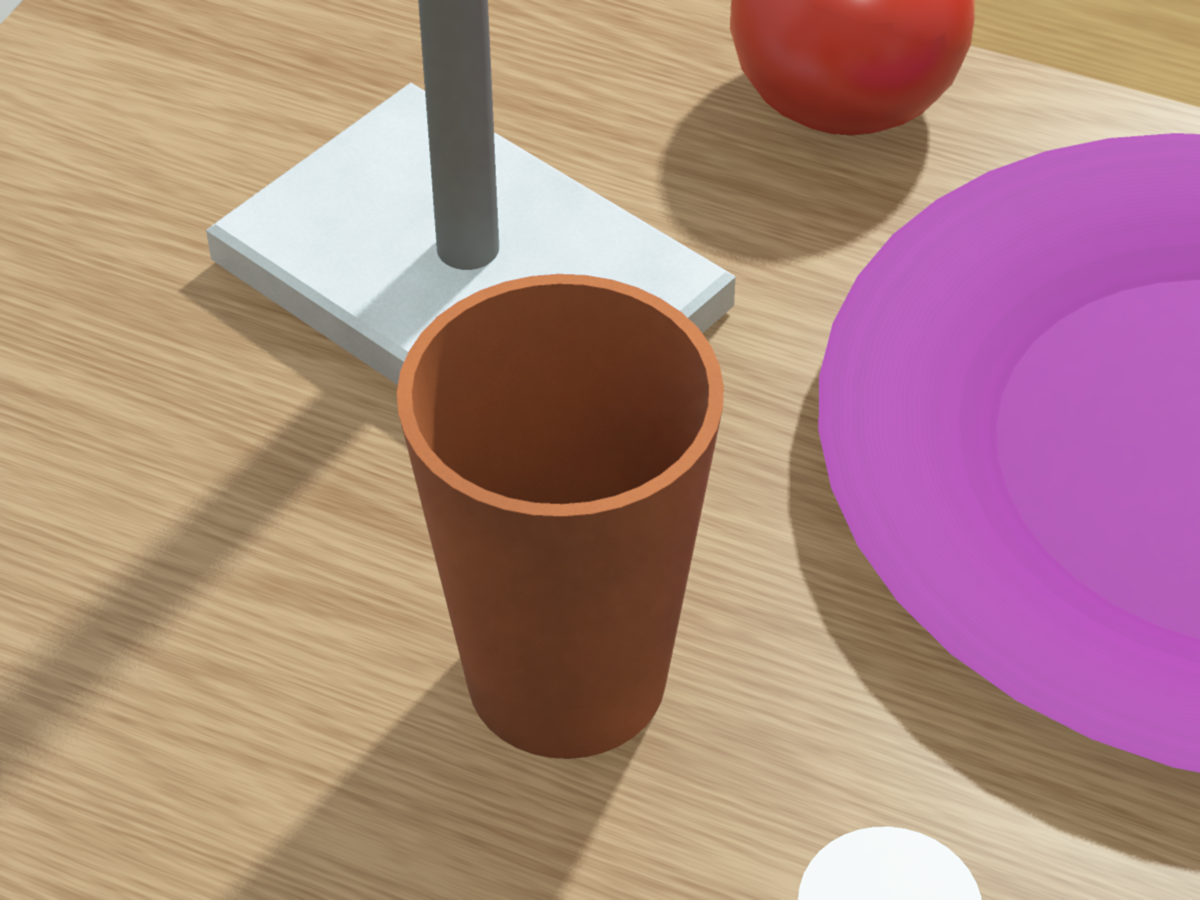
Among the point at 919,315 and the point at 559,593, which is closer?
the point at 559,593

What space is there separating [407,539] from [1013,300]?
0.172m

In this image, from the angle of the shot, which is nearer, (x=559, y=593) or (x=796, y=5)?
(x=559, y=593)

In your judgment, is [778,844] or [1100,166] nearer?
[778,844]

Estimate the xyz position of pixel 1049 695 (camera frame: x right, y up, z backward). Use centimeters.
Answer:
(10.1, -5.5, -55.5)

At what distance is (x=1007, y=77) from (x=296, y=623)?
27.4cm

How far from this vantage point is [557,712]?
0.544 meters

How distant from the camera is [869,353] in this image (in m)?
0.625

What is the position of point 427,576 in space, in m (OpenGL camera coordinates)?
(-0.042, -0.031, -0.596)

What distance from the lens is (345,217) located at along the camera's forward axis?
0.656m

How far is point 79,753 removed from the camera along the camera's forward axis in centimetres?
56.3

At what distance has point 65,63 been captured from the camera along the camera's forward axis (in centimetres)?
72.1

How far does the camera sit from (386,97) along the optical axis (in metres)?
0.710

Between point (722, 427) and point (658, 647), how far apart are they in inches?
4.01

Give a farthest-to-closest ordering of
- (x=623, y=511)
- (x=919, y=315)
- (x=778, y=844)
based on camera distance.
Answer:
(x=919, y=315) > (x=778, y=844) > (x=623, y=511)

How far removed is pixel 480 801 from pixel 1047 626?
0.451 feet

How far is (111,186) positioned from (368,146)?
0.244 ft

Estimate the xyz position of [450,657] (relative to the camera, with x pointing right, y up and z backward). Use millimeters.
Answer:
(-35, -49, -580)

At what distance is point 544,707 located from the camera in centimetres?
54.3

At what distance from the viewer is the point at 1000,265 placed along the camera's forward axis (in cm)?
65.0

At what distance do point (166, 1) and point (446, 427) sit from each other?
0.266 metres

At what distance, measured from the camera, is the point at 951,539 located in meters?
0.588

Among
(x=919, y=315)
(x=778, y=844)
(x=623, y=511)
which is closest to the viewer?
(x=623, y=511)
